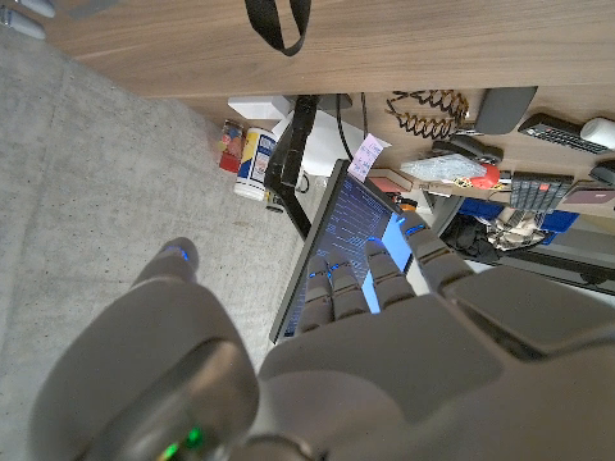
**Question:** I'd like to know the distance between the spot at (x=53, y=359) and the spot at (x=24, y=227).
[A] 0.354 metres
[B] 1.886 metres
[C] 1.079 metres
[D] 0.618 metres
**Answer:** A

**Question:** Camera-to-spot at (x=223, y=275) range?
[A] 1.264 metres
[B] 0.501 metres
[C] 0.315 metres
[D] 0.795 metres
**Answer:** A

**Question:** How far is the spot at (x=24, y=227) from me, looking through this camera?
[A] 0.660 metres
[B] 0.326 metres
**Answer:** A

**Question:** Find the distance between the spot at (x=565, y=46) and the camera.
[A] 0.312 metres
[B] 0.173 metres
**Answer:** A

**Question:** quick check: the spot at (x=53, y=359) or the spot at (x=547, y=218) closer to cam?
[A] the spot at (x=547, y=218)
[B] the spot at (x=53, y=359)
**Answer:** B

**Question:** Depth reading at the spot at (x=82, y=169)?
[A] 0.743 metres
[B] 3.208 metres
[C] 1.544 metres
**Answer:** A

